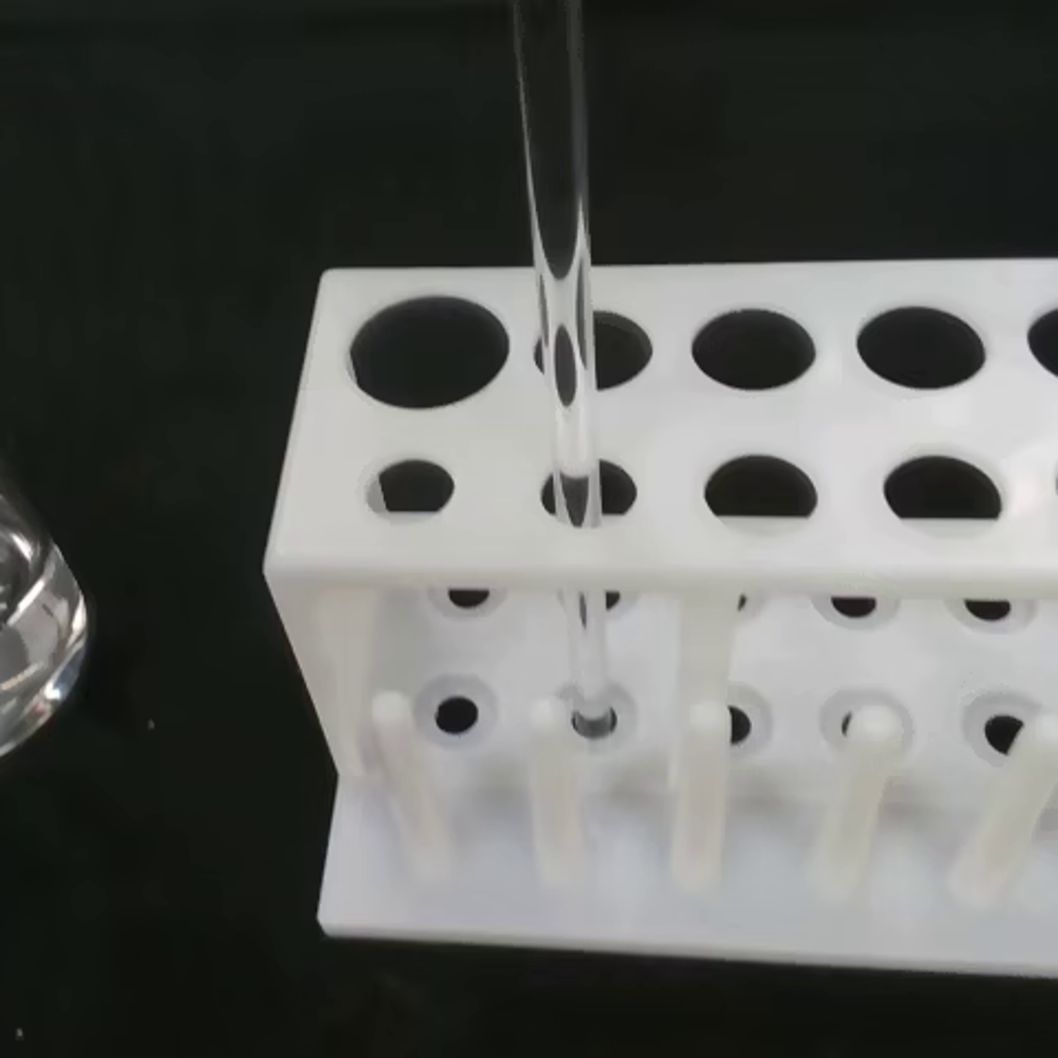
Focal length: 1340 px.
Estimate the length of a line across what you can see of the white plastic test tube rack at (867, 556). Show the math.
Physical size ≈ 13.2 cm
Edge pixels: (707, 267), (707, 953)
Size in pixels = 953 − 267 = 686 px
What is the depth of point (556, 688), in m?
0.30
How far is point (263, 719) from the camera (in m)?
0.31
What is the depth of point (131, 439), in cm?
36.0
